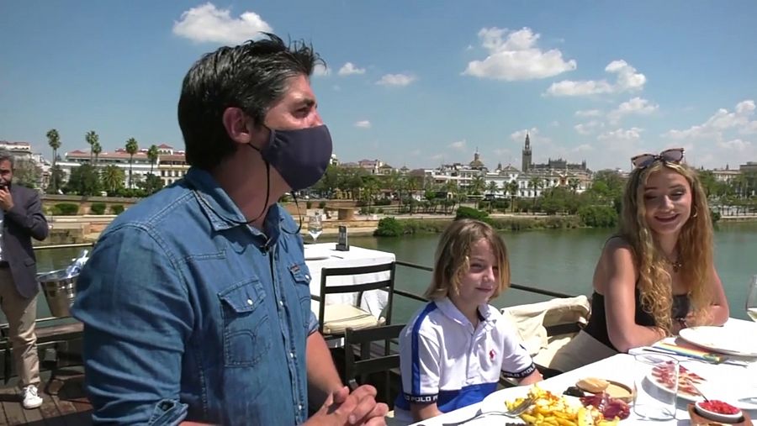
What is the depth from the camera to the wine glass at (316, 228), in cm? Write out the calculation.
Edges: (317, 212), (314, 242)
True span parallel to the image plane ≈ 31.7 cm
Span in pixels = √((317 − 314)² + (242 − 212)²) = 30 px
Focal length ≈ 510 px
Distance = focal length × true span / span in pixels = 510 × 31.7 / 30 = 538.9 cm
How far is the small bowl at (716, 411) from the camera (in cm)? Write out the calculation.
Edges: (694, 406), (744, 416)
True span parallel to the image plane ≈ 12.5 cm
Span in pixels = √((744 − 694)² + (416 − 406)²) = 51 px
Distance = focal length × true span / span in pixels = 510 × 12.5 / 51 = 125.0 cm
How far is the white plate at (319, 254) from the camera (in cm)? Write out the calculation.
Edges: (304, 254), (330, 254)
True span parallel to the image plane ≈ 23.3 cm
Span in pixels = 330 − 304 = 26 px
Distance = focal length × true span / span in pixels = 510 × 23.3 / 26 = 457.0 cm
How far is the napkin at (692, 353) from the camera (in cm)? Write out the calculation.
Edges: (653, 345), (724, 361)
True span parallel to the image plane ≈ 27.8 cm
Span in pixels = √((724 − 653)² + (361 − 345)²) = 73 px
Distance = focal length × true span / span in pixels = 510 × 27.8 / 73 = 194.2 cm
